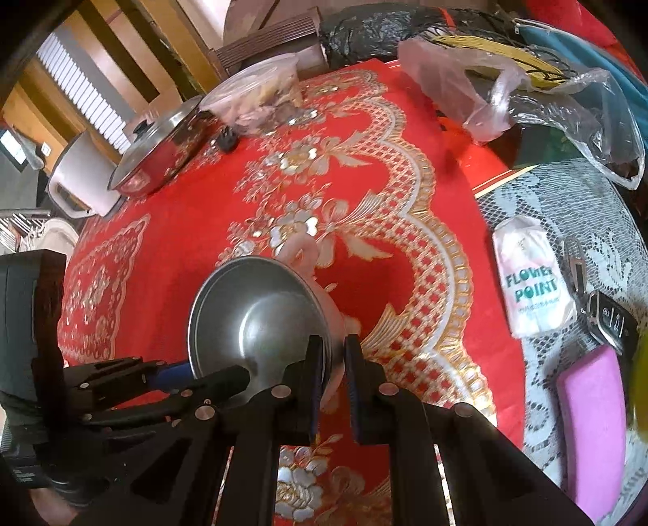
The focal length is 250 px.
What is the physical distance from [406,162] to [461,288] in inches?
5.38

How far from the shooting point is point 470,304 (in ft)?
0.491

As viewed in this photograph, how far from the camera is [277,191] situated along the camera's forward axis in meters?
0.251

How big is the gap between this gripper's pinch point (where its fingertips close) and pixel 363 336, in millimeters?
41

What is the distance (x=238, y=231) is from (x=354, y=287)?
0.141 meters

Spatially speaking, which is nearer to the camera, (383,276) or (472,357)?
(472,357)

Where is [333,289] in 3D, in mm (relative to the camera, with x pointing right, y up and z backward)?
(2, -8, -185)

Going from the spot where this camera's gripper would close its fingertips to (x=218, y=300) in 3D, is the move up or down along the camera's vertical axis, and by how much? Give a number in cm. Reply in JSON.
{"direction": "up", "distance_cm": 2.1}

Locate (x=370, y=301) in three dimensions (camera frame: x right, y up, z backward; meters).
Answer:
(0.028, -0.017, -0.173)

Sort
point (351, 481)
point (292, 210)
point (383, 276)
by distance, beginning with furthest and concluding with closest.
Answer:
point (292, 210) > point (383, 276) > point (351, 481)

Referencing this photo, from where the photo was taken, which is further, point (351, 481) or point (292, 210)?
point (292, 210)

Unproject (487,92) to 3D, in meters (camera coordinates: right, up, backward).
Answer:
(0.122, 0.144, -0.123)

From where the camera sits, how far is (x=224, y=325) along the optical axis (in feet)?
0.530

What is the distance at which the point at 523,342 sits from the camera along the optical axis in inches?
4.96

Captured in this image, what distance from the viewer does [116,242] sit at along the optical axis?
0.369 meters

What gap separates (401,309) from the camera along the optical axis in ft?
0.536

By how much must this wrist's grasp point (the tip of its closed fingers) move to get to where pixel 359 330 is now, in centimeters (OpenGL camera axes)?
(1.9, 0.0, -3.7)

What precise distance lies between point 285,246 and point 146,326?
20.1 centimetres

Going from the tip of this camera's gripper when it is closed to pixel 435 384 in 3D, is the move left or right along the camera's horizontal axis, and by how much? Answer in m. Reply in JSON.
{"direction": "right", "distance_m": 0.065}

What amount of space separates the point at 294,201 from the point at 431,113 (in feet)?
0.678

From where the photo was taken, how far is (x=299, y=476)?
132 millimetres

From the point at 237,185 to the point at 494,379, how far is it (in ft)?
1.075

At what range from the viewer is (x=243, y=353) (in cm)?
16.4

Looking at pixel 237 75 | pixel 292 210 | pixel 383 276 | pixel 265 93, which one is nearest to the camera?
pixel 383 276

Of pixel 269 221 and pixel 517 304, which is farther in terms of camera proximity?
pixel 269 221

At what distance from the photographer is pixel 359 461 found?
128 millimetres

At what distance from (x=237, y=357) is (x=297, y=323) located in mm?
54
